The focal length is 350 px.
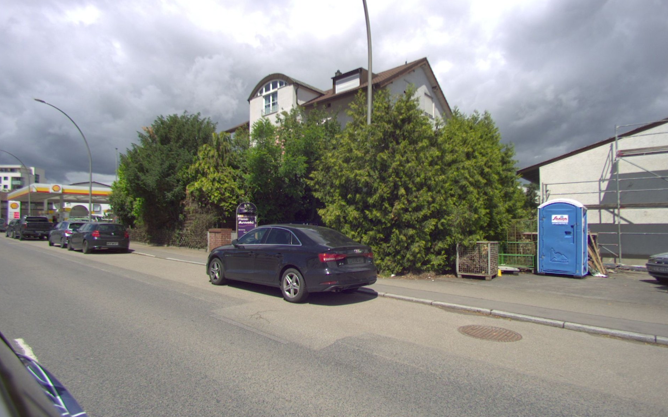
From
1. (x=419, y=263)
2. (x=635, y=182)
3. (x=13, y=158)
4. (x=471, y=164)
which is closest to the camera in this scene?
(x=419, y=263)

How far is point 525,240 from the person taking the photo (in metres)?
13.9

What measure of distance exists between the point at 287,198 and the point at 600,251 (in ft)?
41.1

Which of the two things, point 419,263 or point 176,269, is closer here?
point 419,263

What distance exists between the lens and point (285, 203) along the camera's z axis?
17609 millimetres

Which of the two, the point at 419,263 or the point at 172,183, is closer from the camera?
the point at 419,263

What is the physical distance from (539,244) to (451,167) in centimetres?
574

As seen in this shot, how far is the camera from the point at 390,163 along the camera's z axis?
8.94 meters

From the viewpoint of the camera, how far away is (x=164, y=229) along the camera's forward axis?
21.5 meters

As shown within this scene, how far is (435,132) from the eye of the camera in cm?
967

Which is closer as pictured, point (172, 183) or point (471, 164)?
point (471, 164)

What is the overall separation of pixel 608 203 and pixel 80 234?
22763mm

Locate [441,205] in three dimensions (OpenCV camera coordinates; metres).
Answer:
(2.84, -0.07, 9.36)

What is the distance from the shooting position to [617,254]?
1355 centimetres

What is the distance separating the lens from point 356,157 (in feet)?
31.4

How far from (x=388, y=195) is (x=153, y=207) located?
51.9 ft

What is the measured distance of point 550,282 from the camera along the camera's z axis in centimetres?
915

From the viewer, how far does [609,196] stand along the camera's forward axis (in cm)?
1454

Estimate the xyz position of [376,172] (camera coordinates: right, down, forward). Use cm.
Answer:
(114, -94, 944)

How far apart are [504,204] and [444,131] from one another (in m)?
4.46

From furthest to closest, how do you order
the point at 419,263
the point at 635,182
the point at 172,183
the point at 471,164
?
the point at 172,183 > the point at 635,182 > the point at 471,164 > the point at 419,263

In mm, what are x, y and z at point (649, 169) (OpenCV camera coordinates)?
(11777, -1425, 13300)

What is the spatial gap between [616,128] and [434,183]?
9738mm
